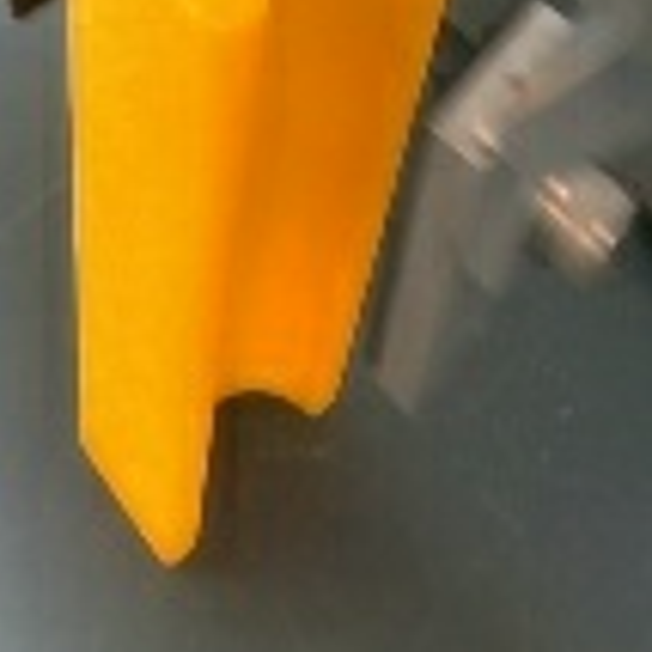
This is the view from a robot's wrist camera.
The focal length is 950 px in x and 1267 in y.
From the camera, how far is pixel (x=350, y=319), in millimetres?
181 millimetres
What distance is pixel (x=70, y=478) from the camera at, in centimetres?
18.1 centimetres
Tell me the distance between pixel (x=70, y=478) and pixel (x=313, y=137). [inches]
2.8 inches
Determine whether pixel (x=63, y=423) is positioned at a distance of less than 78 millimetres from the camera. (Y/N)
N
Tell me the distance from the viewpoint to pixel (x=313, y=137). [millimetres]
152 millimetres
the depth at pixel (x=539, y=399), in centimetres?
21.1 centimetres
